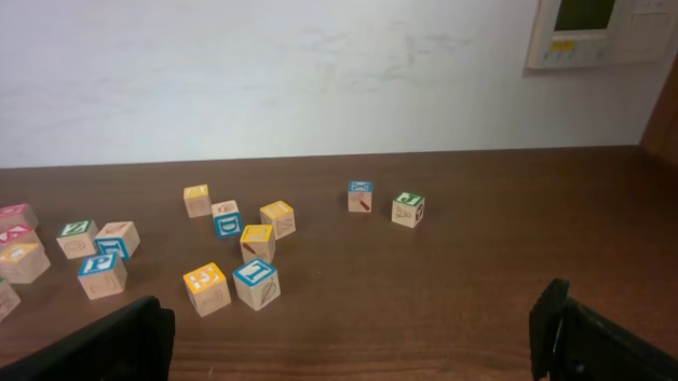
Input: Length of the straight line joining pixel (296, 295) and pixel (503, 159), in centimetres? Leave out the unit.
Output: 47.0
Input: what is distance of pixel (296, 295) to the camera
I need it in centimetres. Leave out the unit.
Output: 34.5
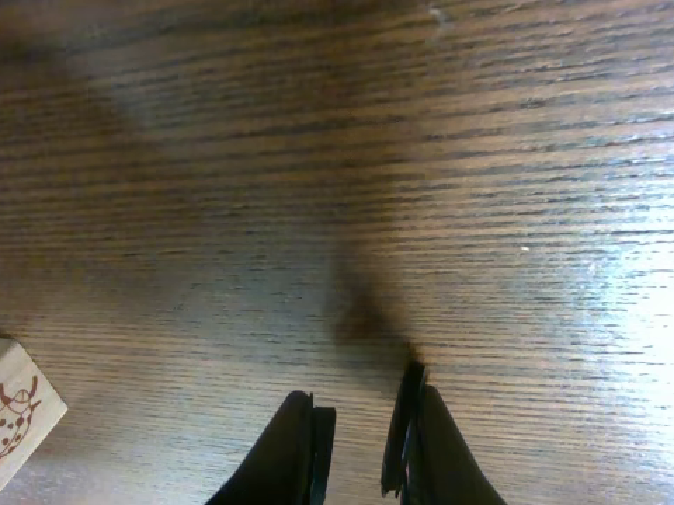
Input: Length of the straight line joining pixel (525, 309) and pixel (278, 436), in centimetres? Leave out the unit.
Output: 5.1
Input: what is distance of pixel (603, 418) to the camera
I need it in centimetres. Leave out the unit.
Output: 9.7
